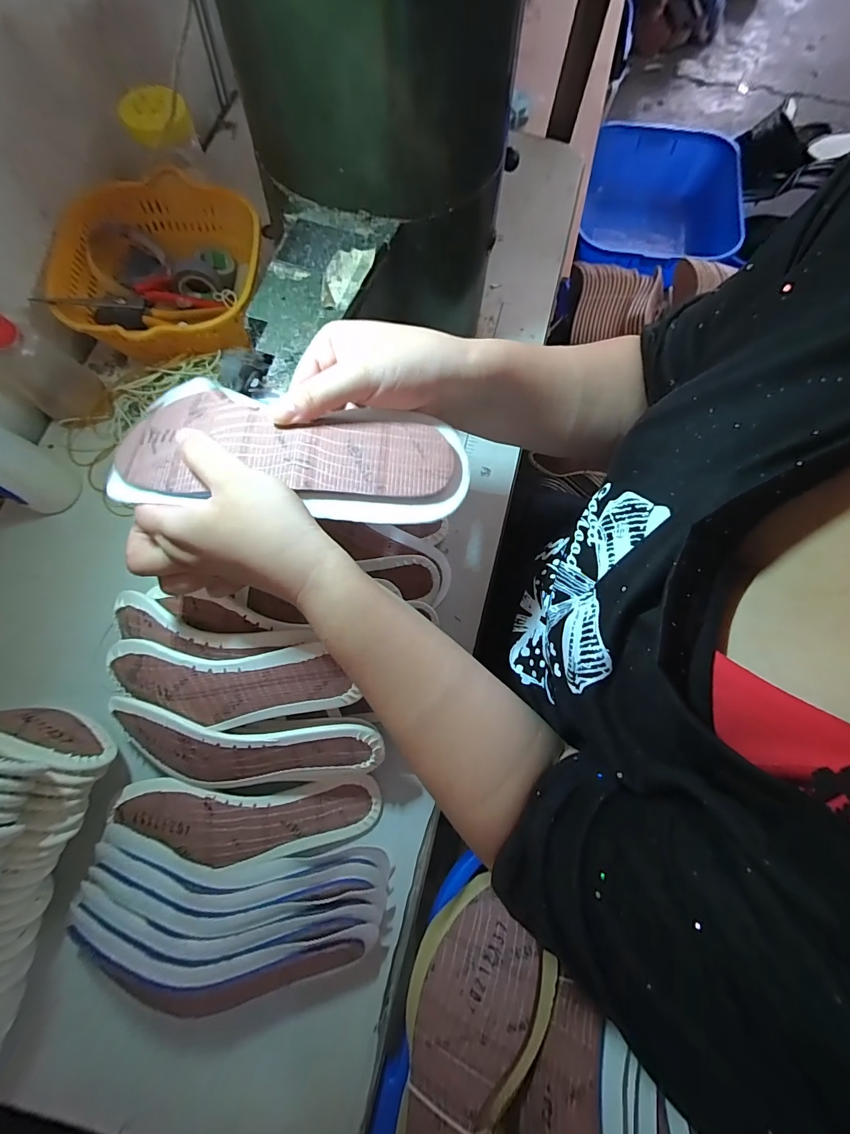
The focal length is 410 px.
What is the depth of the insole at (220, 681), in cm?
31.3
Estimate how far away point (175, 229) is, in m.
0.444
